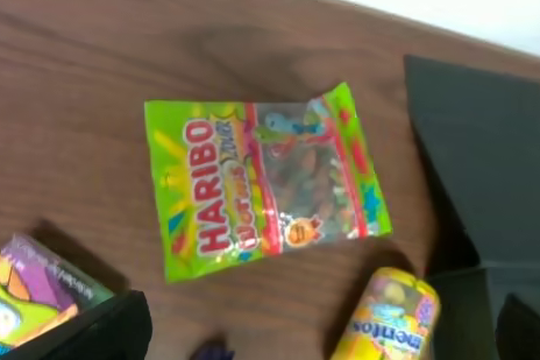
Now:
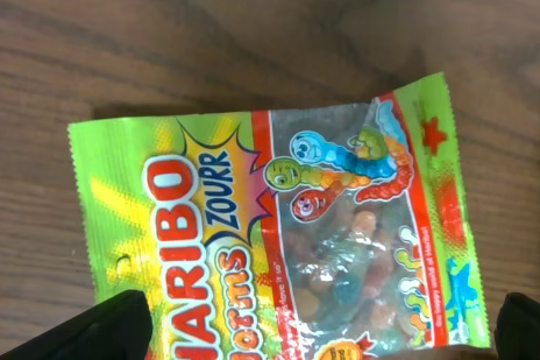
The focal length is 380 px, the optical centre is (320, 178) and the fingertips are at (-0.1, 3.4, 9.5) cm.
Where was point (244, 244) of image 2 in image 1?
[243, 165]
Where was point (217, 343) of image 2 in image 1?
[226, 222]
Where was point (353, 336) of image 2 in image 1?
[308, 217]
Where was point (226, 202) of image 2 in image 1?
[231, 144]
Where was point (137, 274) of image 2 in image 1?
[177, 186]
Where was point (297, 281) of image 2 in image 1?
[274, 185]
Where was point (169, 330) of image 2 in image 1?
[195, 221]
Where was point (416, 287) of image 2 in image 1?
[343, 192]
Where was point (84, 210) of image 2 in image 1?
[149, 147]
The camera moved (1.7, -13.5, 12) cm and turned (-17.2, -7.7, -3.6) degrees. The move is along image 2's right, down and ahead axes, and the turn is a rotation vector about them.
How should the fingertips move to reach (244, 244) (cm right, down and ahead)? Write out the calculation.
Same point in image 1: (243, 165)
Lens distortion: small
Corrected for the turn = (243, 165) rotated by (17.2, 7.7, 3.6) degrees = (297, 44)
Disparity in y = 44 - 244 = -200 px
Pixels from centre = 44 - 178 = -134 px
Depth = (focal length · move down - pixels from centre · move ahead) / disparity = (380 · (-13.5) - (-134) · 12) / (-200) = (-5130 - (-1608)) / (-200) = -3522 / (-200) = 17.6 cm
Right of the camera = (x - centre x) · depth / focal length = (244 - 320) · 17.6 / 380 = -3.5 cm
Down from the camera = (y - centre y) · depth / focal length = (244 - 178) · 17.6 / 380 = 3.1 cm
From the fingertips = (right, down, depth) - fingertips = (-3.5, 3.1, 17.6) - (-0.1, 3.4, 9.5) = (-3.4, -0.3, 8.1) cm
Between the fingers? no
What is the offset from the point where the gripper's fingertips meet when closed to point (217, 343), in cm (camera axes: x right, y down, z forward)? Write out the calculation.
Same point in image 1: (226, 222)
Lens distortion: small
Corrected for the turn = (226, 222) rotated by (17.2, 7.7, 3.6) degrees = (279, 103)
Disparity in y = 103 - 343 = -240 px
Pixels from centre = 103 - 178 = -75 px
Depth = (focal length · move down - pixels from centre · move ahead) / disparity = (380 · (-13.5) - (-75) · 12) / (-240) = (-5130 - (-900)) / (-240) = -4230 / (-240) = 17.6 cm
Right of the camera = (x - centre x) · depth / focal length = (217 - 320) · 17.6 / 380 = -4.8 cm
Down from the camera = (y - centre y) · depth / focal length = (343 - 178) · 17.6 / 380 = 7.6 cm
From the fingertips = (right, down, depth) - fingertips = (-4.8, 7.6, 17.6) - (-0.1, 3.4, 9.5) = (-4.7, 4.2, 8.1) cm
Between the fingers? no
